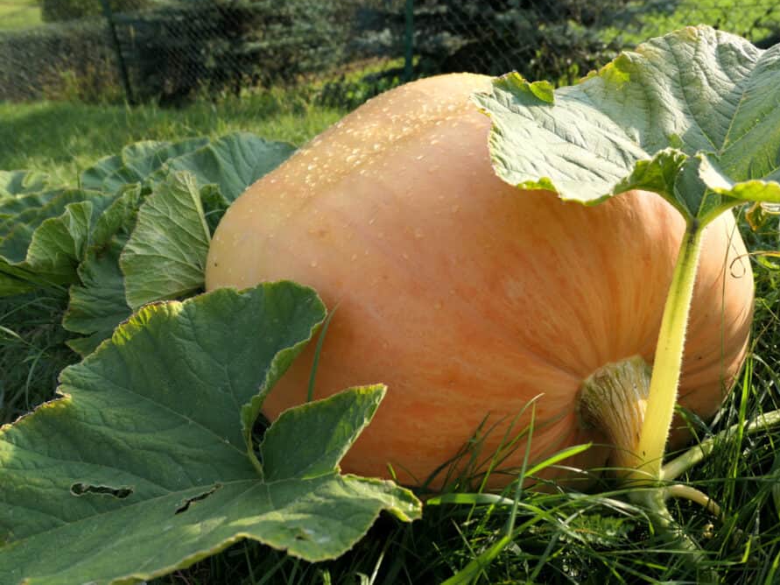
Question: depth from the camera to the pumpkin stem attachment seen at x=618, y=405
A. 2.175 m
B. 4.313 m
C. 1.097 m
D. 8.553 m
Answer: C. 1.097 m

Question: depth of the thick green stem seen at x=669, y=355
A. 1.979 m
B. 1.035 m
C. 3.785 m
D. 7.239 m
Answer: B. 1.035 m

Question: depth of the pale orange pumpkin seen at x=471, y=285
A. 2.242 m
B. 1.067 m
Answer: B. 1.067 m

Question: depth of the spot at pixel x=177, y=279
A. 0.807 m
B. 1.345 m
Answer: B. 1.345 m

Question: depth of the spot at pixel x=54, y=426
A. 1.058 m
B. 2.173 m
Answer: A. 1.058 m

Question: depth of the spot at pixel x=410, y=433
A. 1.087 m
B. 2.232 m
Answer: A. 1.087 m

